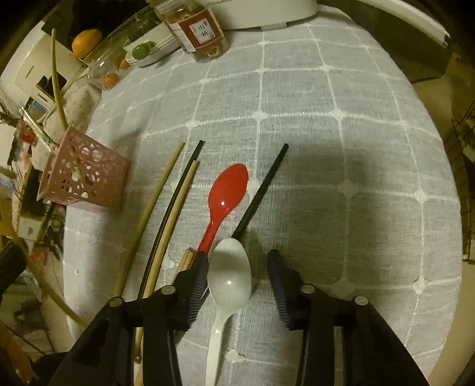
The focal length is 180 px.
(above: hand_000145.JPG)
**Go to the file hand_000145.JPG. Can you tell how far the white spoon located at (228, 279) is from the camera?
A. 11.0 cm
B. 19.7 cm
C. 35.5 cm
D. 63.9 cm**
A.

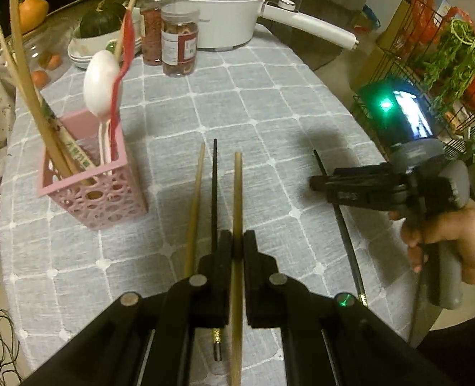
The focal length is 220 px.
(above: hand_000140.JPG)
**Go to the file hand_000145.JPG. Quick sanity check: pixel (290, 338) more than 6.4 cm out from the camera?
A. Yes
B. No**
A.

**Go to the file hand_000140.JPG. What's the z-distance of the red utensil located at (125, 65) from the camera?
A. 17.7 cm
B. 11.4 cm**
B.

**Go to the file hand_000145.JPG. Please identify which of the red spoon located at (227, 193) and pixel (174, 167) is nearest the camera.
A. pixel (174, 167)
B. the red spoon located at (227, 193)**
B.

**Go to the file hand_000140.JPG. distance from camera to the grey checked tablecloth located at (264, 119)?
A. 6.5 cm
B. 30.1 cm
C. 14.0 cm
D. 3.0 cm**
B.

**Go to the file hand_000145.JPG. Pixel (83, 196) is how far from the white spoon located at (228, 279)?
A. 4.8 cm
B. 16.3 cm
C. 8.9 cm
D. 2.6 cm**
B.

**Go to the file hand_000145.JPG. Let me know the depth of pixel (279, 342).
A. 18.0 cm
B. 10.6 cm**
B.

